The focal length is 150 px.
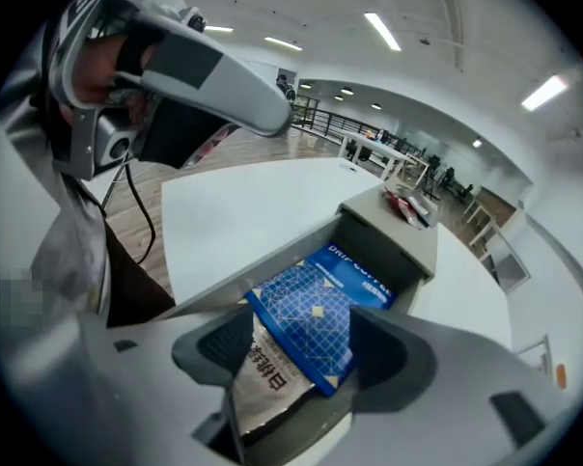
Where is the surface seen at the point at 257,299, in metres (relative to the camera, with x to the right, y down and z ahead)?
(-0.031, 0.060, 0.123)

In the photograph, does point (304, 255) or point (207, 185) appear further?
point (207, 185)

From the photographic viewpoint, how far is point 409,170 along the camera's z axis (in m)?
3.860

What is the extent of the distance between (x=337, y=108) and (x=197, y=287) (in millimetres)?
6119

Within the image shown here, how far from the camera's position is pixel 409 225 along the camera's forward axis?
0.457 ft

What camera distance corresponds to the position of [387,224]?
130mm

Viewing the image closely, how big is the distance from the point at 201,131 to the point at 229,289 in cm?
11.3

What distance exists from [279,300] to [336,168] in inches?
16.52

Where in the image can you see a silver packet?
[263, 379]

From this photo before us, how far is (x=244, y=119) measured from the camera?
6.2 centimetres

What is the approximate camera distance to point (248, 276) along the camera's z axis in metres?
0.106

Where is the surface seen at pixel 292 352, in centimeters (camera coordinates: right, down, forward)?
(0.0, 9.5, 9.7)

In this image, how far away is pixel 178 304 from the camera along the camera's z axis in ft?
0.354

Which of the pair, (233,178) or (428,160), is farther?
(428,160)

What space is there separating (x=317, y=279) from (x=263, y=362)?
90mm

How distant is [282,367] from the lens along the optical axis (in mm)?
91

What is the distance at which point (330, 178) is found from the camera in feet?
1.174

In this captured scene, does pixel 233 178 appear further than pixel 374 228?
Yes
